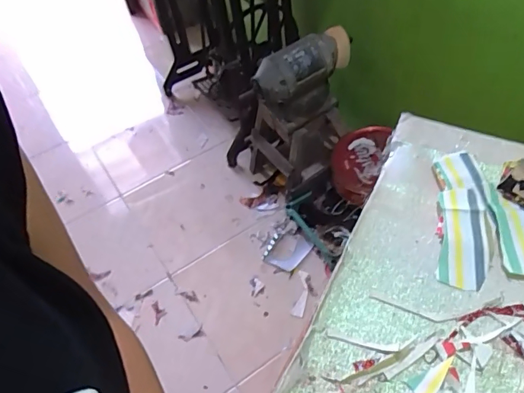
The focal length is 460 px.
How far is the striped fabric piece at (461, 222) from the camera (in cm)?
57.0
